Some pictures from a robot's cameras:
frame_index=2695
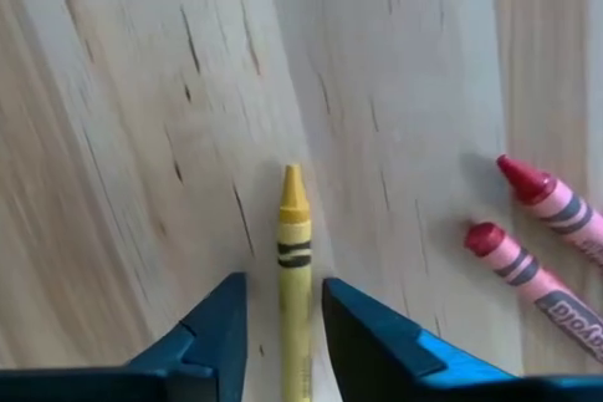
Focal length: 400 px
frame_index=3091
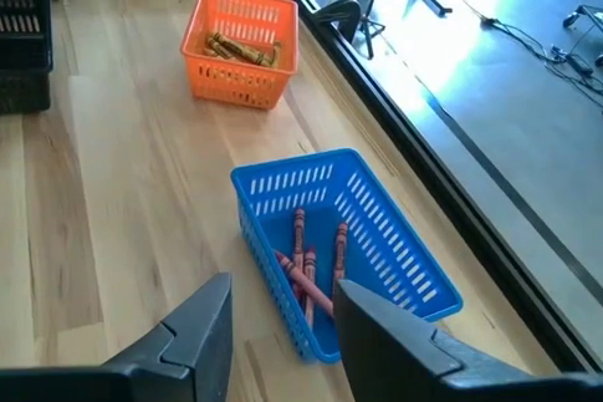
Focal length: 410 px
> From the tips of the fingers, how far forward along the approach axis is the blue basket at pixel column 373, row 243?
approx. 206 millimetres
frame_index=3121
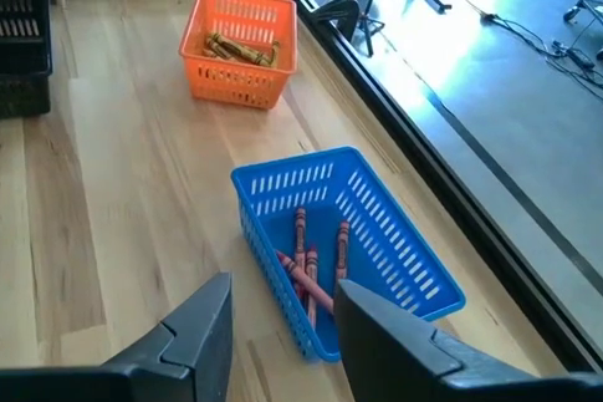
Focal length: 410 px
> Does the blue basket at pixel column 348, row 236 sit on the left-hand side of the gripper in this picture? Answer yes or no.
no
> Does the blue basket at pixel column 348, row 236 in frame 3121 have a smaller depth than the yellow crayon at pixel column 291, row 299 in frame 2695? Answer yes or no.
no
